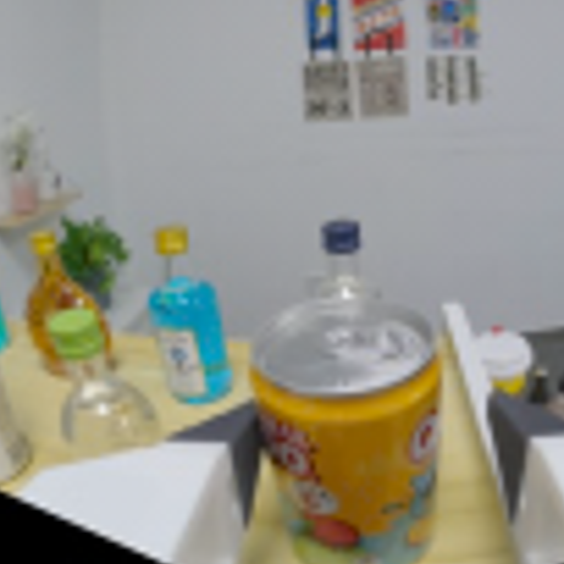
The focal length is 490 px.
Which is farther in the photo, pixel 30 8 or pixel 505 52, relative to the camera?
pixel 505 52

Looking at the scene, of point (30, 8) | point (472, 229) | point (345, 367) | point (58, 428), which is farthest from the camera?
point (472, 229)

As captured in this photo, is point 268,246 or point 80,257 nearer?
point 80,257

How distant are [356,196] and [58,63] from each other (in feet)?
4.331

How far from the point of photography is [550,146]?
66.86 inches

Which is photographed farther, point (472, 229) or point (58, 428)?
point (472, 229)

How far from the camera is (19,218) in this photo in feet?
4.469

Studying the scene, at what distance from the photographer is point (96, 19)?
1.796 meters

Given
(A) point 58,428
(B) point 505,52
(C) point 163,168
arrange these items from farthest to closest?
(C) point 163,168
(B) point 505,52
(A) point 58,428

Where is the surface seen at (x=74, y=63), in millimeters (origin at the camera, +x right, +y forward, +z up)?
(-882, 1695, 819)

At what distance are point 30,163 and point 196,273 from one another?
0.971 meters

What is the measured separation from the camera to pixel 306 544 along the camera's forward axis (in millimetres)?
148

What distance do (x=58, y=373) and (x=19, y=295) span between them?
1.427m

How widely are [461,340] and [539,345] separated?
211.3 centimetres

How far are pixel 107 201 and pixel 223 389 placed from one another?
2.010 meters

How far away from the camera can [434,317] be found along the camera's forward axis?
6.853 feet

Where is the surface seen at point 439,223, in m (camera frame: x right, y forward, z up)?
(0.646, 1.910, 0.227)

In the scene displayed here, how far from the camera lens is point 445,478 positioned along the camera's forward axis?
0.194m

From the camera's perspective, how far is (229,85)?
1.831 m

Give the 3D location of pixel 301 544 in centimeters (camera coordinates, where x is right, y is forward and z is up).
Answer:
(0.2, 15.1, -9.4)

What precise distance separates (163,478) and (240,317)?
7.113 ft

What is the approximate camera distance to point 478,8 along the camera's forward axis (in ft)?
5.027

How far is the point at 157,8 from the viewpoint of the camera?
5.747 ft
